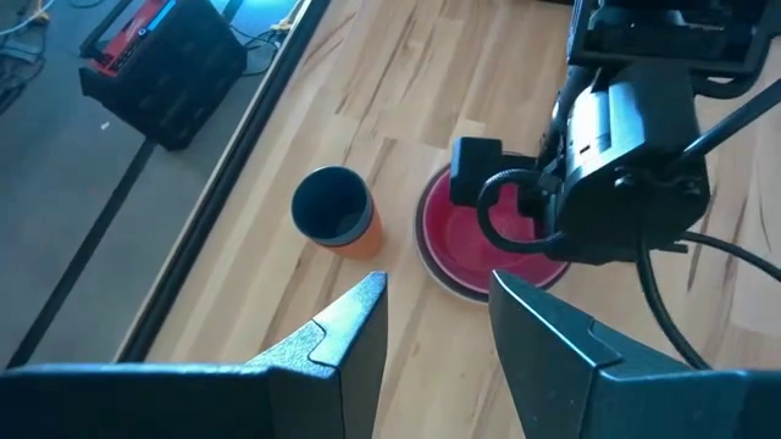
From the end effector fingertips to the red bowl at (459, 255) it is 13.0 inches.
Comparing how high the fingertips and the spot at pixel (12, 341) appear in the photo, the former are higher.
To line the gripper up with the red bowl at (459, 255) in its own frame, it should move 2.4 inches right and 4.9 inches down.
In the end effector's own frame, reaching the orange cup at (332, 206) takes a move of 3.1 inches left, 3.0 inches down and 12.5 inches forward.
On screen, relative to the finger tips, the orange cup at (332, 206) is higher.
